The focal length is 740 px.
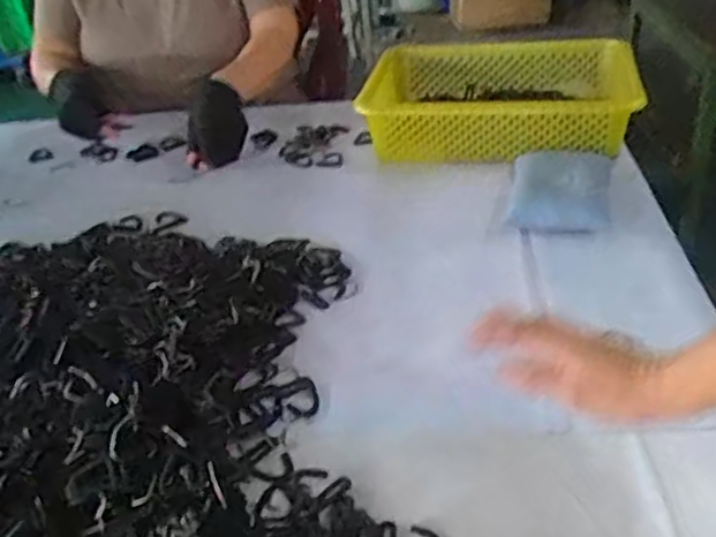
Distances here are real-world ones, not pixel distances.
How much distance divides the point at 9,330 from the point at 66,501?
0.188 m

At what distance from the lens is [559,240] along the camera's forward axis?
0.783m

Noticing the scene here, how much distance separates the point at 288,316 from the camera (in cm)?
70.0

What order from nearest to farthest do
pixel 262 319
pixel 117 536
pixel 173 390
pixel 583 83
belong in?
pixel 117 536, pixel 173 390, pixel 262 319, pixel 583 83

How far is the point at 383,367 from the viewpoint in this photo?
2.104ft

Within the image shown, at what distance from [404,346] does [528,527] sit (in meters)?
0.211

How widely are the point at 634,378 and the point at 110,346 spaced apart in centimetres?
41.5

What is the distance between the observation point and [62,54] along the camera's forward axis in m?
1.166

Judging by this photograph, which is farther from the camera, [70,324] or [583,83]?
[583,83]

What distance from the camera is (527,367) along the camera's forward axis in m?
0.500

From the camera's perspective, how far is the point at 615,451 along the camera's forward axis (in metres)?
0.535

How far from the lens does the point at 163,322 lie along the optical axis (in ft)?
2.134

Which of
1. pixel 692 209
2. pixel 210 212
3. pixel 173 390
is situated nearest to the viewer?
pixel 173 390

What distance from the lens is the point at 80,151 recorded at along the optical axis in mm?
1057

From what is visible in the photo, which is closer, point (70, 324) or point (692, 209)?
point (70, 324)

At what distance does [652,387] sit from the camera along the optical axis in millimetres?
454

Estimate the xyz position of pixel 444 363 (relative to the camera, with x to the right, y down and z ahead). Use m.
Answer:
(0.075, 0.082, 0.636)

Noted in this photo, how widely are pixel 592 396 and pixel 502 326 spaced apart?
0.298 ft

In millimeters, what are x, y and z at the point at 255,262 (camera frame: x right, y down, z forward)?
(-106, -7, 761)

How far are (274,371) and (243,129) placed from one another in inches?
21.13

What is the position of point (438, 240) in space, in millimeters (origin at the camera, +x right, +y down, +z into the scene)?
(89, -31, 815)

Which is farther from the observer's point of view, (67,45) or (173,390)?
(67,45)
